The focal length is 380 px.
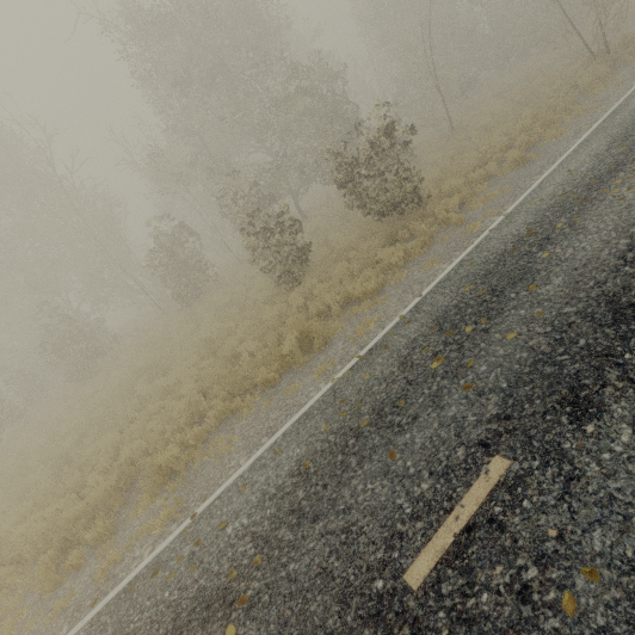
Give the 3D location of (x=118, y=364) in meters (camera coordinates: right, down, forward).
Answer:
(-9.90, 2.31, 19.15)

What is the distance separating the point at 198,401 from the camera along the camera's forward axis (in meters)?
9.56

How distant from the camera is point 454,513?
378 centimetres

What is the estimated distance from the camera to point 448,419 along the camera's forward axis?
4.76m

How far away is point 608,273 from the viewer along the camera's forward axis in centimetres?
522

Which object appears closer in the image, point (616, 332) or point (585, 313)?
point (616, 332)

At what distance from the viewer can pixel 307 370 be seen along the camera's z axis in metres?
8.42

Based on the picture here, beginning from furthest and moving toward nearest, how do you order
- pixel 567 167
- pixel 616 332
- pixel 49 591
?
pixel 567 167, pixel 49 591, pixel 616 332

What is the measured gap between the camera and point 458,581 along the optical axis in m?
3.30

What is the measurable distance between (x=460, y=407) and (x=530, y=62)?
99.3ft

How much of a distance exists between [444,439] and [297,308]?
7.65 m

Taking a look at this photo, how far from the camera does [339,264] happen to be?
1198 centimetres

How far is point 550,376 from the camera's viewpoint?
4.41 m

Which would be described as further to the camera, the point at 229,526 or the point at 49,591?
the point at 49,591

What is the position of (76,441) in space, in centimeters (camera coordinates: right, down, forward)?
(-836, 427, 1348)

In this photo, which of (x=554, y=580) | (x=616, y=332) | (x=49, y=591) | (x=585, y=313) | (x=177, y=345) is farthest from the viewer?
(x=177, y=345)

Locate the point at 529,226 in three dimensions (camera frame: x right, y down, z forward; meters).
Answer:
(4.28, -1.86, 7.63)

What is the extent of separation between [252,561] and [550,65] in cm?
3028

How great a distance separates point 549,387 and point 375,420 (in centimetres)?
226

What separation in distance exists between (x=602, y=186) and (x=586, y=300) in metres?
3.67

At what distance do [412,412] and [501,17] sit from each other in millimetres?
34656

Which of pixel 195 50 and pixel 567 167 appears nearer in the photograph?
pixel 567 167

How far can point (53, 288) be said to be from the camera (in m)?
24.4
